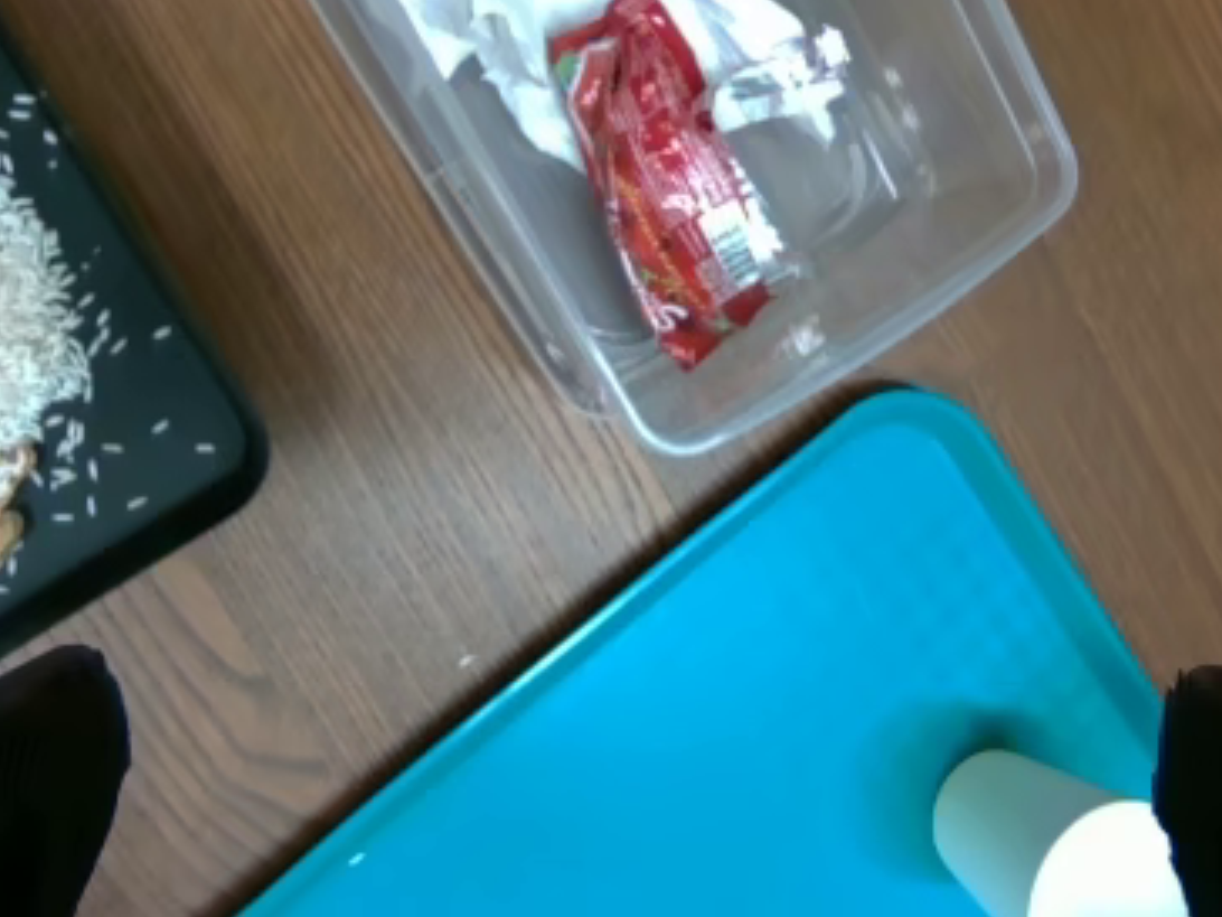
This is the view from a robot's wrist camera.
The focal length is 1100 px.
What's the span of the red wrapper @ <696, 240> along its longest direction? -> About 123 millimetres
